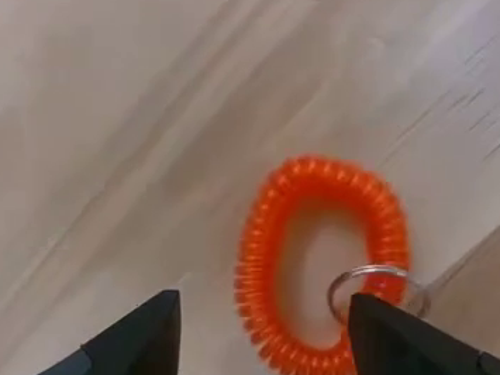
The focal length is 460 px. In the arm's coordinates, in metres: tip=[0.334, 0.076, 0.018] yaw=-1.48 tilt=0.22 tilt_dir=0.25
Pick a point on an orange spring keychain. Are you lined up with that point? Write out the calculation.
Orange spring keychain: at (320, 267)
Going straight down, the gripper lands at: (272, 308)
Offset right in the image ≈ 0.013 m
Offset up in the image ≈ 0.010 m
Image right, in the arm's axes = (cos(yaw), sin(yaw)) = (cos(-1.48), sin(-1.48)) = (0.091, -0.996)
Image up, in the arm's axes = (-sin(yaw), cos(yaw)) = (0.996, 0.091)
Move = offset right × image right + offset up × image up = 0.013 × (0.091, -0.996) + 0.010 × (0.996, 0.091) = (0.011, -0.012) m
Target = tip + move = (0.334, 0.076) + (0.011, -0.012) = (0.345, 0.064) m
Length of the move = √(0.011² + (-0.012)²) = 0.016 m
Lined up (within 0.02 m)? 0.016 < 0.02, so yes
